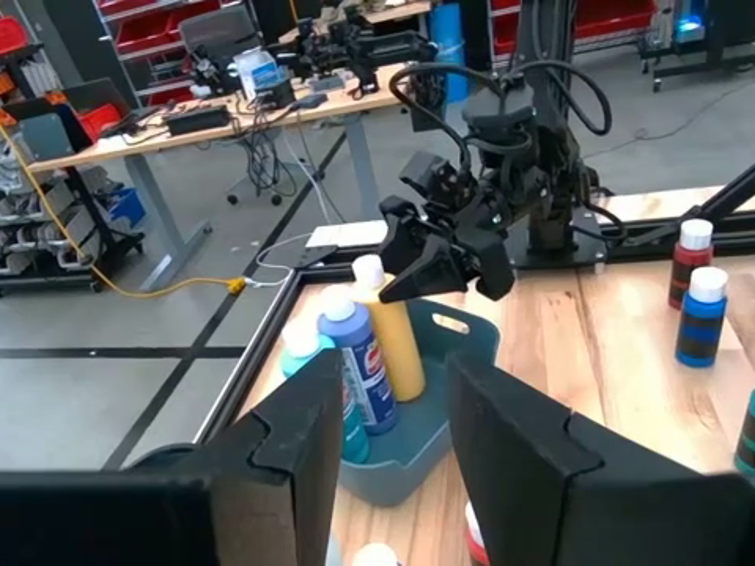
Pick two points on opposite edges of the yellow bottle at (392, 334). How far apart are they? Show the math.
True size ~ 15.7 cm
Opposite edges: (360, 257), (418, 394)
Size in pixels = sqrt((418 - 360)**2 + (394 - 257)**2) = 149 px
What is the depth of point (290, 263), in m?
2.67
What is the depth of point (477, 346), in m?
0.52
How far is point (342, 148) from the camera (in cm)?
390.2
